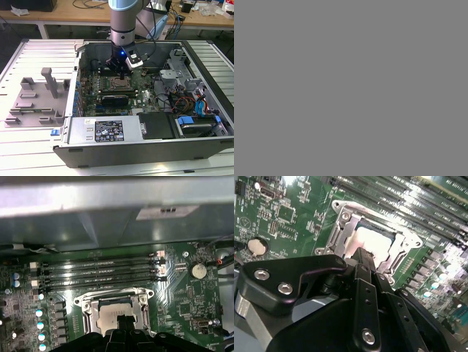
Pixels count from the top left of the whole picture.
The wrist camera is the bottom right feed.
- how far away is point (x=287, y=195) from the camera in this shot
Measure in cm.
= 16.1
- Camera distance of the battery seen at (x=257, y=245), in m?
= 0.183
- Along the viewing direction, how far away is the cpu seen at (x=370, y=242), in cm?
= 17.1
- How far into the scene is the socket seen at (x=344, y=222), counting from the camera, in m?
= 0.166
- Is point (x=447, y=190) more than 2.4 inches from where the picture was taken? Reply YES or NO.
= YES.
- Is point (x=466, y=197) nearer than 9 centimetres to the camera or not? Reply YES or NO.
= NO.
